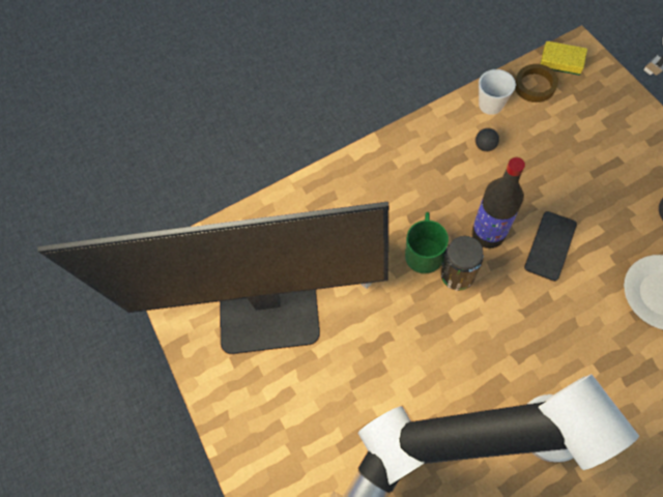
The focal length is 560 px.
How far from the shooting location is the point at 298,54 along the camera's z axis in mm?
2527

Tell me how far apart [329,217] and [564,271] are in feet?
2.13

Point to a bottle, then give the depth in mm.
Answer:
[499, 206], 1089 mm

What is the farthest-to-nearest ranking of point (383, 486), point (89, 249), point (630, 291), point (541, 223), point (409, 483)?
point (541, 223) → point (630, 291) → point (409, 483) → point (383, 486) → point (89, 249)

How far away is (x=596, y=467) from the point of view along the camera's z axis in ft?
3.52

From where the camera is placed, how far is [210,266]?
966mm

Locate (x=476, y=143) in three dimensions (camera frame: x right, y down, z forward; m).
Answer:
(0.346, -0.252, 1.343)

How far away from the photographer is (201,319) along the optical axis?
4.134 feet

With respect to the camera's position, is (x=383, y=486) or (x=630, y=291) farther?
(x=630, y=291)

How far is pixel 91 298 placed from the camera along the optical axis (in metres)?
2.15

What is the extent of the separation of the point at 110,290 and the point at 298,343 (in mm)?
402

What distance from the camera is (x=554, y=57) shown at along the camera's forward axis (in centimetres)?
141.8

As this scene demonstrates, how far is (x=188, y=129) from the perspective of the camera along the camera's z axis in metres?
2.42

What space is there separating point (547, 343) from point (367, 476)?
1.579ft

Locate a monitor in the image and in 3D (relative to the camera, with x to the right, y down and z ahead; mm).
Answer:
(239,269), at (-162, 37, 992)

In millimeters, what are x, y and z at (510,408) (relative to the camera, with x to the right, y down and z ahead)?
(282, 253, 884)

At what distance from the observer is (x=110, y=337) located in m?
2.08

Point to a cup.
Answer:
[495, 88]

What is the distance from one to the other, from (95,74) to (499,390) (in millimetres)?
2308

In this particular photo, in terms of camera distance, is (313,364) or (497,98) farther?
(497,98)
